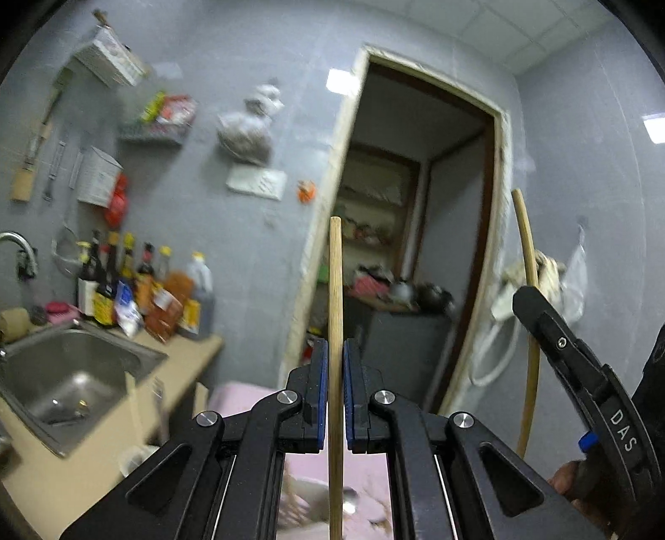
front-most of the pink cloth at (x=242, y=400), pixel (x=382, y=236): the pink cloth at (x=242, y=400)
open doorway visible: yes
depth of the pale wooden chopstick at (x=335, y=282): 144 mm
